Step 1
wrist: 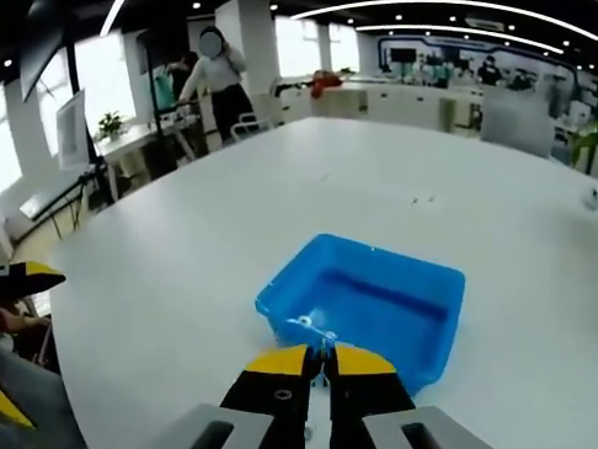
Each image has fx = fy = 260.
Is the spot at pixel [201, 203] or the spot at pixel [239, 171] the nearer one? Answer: spot at pixel [201, 203]
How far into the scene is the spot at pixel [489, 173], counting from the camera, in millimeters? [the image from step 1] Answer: 503
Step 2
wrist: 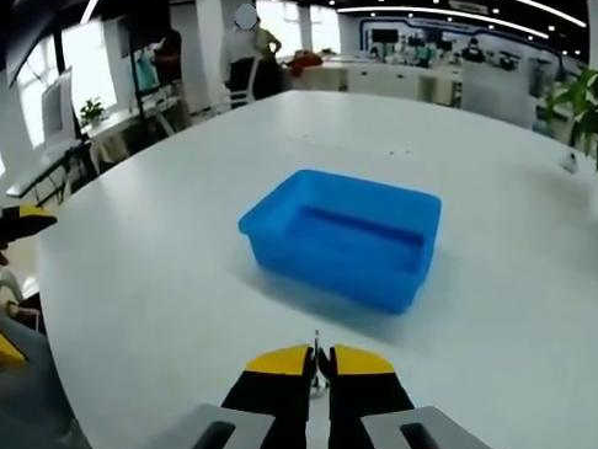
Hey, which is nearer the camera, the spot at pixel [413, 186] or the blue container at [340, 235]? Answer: blue container at [340, 235]
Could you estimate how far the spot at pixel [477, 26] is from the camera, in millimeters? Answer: 3054
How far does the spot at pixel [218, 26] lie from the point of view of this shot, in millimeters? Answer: 2731
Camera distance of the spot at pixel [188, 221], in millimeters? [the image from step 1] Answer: 469
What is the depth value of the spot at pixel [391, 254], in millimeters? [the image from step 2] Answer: 253
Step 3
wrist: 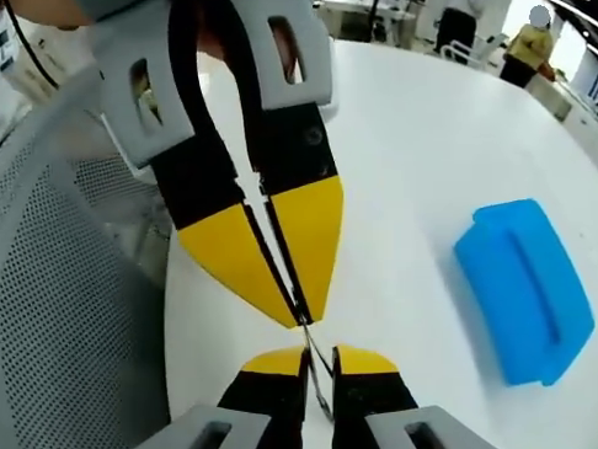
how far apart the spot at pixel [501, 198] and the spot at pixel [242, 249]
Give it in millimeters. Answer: 346
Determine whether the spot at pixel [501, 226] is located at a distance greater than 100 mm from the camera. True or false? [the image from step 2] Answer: True
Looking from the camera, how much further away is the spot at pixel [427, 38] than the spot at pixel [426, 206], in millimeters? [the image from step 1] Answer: 3747
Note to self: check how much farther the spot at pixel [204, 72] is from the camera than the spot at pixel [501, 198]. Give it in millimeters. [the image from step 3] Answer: 145
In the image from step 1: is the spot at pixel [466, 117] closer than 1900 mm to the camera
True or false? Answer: False
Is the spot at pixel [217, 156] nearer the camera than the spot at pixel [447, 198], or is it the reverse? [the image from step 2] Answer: spot at pixel [447, 198]
